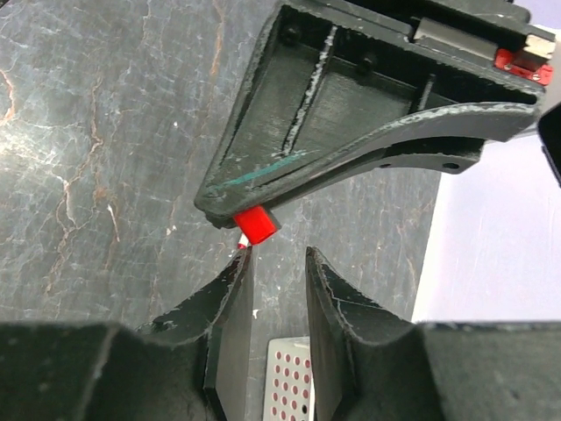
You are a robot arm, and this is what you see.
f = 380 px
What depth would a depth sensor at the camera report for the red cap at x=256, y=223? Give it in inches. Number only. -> 6
